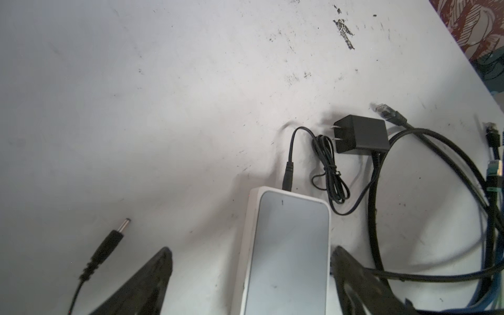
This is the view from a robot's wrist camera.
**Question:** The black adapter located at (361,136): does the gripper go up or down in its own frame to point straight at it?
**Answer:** up

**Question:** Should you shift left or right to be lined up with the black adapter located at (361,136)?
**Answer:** right

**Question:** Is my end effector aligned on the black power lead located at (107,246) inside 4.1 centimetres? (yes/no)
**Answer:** No.

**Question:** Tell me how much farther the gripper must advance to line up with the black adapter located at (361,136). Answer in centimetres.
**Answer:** 10.6

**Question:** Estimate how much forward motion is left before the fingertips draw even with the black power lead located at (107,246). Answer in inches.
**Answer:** 0.6

